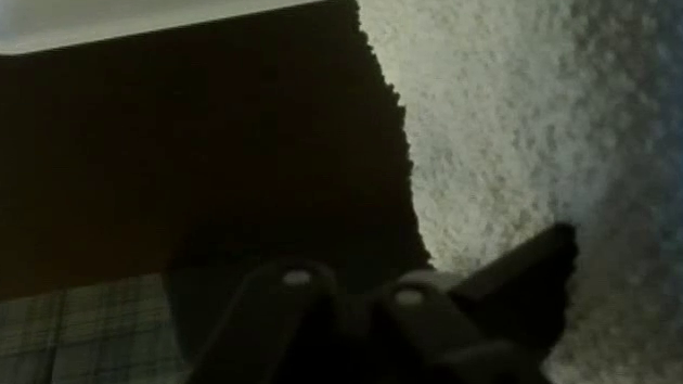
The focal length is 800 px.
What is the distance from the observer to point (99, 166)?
2.893 ft

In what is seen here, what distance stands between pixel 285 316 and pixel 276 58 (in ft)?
2.02

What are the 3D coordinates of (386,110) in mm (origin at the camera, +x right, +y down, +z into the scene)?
(45, -81, 785)

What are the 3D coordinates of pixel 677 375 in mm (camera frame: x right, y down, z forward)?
(54, 30, 126)

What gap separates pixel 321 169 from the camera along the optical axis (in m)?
0.88

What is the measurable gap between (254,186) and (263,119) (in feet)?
0.45

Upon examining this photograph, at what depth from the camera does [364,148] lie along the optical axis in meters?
0.85

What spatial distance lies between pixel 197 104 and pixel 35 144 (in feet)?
0.59

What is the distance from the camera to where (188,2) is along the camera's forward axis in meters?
0.49

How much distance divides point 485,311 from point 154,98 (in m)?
0.68

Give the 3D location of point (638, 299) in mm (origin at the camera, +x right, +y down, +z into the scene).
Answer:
(49, 18, 128)

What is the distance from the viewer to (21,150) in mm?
848

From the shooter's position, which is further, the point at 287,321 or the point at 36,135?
the point at 36,135

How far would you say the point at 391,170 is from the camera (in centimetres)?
89.1

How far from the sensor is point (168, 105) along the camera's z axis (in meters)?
0.78

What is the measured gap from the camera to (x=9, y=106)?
2.563ft

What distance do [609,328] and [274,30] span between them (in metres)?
0.59

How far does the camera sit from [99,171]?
35.09 inches
